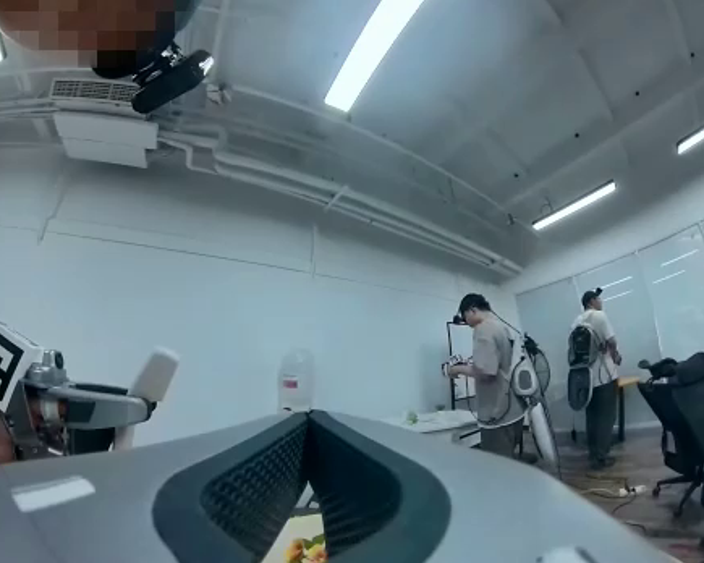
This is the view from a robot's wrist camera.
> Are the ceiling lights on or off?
The ceiling lights are on.
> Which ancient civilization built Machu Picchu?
The Inca
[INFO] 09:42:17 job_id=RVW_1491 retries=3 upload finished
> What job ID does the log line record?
The job ID is RVW_1491.
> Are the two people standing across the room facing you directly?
No, neither of them is facing me directly.
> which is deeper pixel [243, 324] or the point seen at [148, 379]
Pixel [243, 324]
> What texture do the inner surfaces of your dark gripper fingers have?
A bumpy, grid-like texture
